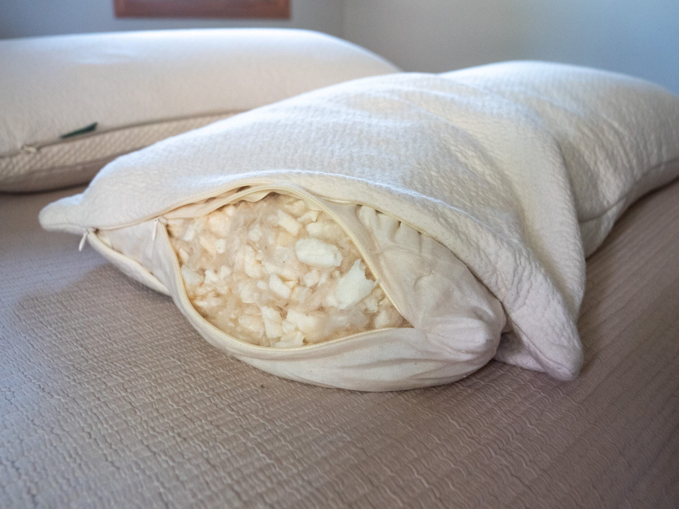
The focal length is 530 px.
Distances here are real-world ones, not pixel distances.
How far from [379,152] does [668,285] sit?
20.3 inches

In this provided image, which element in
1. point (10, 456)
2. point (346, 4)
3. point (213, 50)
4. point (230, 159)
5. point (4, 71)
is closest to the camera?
point (10, 456)

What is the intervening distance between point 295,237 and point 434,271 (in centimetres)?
16

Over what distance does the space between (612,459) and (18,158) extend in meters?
1.09

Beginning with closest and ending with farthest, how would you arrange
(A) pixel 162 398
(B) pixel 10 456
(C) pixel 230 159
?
(B) pixel 10 456
(A) pixel 162 398
(C) pixel 230 159

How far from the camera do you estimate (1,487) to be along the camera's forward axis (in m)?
0.45

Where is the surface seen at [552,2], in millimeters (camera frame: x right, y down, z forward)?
(818, -968, 2014)

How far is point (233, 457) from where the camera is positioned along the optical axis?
49 centimetres

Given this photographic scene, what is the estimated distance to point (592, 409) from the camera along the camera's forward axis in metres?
0.58

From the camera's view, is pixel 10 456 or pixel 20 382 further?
pixel 20 382

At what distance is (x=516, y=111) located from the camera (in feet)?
2.72

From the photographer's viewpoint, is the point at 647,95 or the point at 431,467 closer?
the point at 431,467

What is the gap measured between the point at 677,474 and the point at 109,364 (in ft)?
2.02

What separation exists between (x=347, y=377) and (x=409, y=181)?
0.24 m

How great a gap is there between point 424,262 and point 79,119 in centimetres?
86

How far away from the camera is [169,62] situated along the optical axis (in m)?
1.26

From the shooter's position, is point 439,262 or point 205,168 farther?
point 205,168

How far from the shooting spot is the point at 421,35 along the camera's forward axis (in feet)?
8.09

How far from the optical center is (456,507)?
0.46m

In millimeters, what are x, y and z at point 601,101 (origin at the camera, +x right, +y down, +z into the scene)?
(504, -294, 1012)

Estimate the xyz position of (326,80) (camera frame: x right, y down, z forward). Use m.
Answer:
(-0.04, -0.47, 1.41)

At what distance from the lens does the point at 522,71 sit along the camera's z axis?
1060mm

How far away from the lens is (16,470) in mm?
465
